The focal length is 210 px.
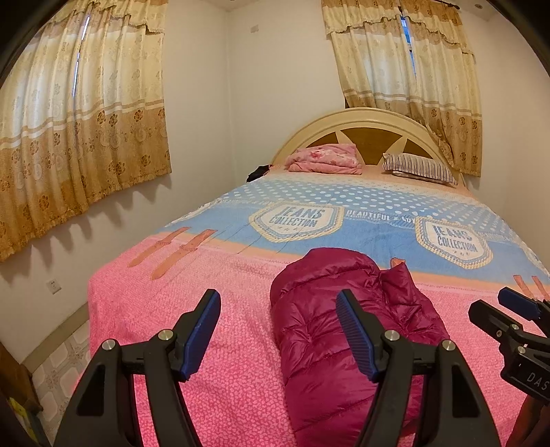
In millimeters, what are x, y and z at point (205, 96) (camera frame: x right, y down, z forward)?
(-679, -1354, 1603)

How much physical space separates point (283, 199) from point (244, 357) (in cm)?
73.6

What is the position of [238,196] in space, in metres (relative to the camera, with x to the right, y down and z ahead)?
(-0.196, -0.212, 1.036)

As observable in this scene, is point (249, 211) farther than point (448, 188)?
No

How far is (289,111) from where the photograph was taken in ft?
5.898

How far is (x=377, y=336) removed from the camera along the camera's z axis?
72 mm

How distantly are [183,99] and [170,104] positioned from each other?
145 millimetres

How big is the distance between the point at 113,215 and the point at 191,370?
59.20 inches

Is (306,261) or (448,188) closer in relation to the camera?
(306,261)

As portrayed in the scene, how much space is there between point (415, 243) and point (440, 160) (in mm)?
1494

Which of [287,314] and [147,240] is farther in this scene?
[147,240]

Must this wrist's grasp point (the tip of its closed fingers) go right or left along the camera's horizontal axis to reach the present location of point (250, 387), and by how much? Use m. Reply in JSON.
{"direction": "left", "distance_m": 0.035}

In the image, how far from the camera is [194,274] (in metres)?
0.466

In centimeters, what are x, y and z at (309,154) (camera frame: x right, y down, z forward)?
(24.0, -62.4, 147.8)

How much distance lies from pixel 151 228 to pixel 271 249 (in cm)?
130.8

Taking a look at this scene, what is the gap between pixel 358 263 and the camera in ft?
1.047

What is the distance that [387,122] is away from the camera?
1452mm

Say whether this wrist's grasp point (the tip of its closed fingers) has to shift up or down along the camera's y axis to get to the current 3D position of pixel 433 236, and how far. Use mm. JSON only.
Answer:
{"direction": "up", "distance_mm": 41}

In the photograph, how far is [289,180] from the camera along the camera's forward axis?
4.136 feet

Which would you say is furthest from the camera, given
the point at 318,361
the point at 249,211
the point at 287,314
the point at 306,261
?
the point at 249,211

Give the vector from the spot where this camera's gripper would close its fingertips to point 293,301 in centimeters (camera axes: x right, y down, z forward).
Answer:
(2.3, 5.5, 16.2)

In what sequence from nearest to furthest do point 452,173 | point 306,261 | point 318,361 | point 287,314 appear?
point 318,361 → point 287,314 → point 306,261 → point 452,173

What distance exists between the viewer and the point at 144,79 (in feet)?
3.135

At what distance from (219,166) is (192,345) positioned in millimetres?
2191

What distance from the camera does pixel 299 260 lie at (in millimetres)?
354

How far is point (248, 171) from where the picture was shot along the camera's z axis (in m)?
2.246

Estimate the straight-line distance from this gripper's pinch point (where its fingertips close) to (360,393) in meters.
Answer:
0.145
